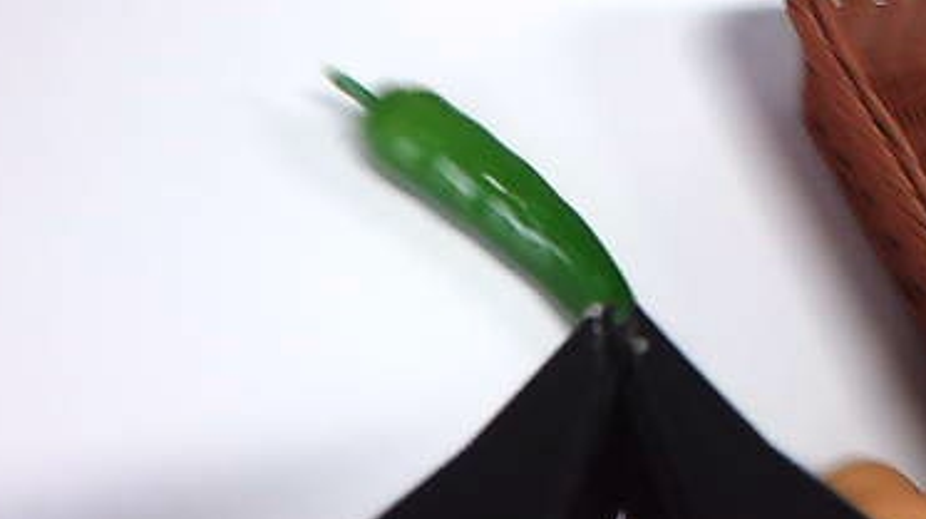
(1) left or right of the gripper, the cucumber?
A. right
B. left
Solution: B
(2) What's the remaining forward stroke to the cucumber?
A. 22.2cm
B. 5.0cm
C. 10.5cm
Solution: A
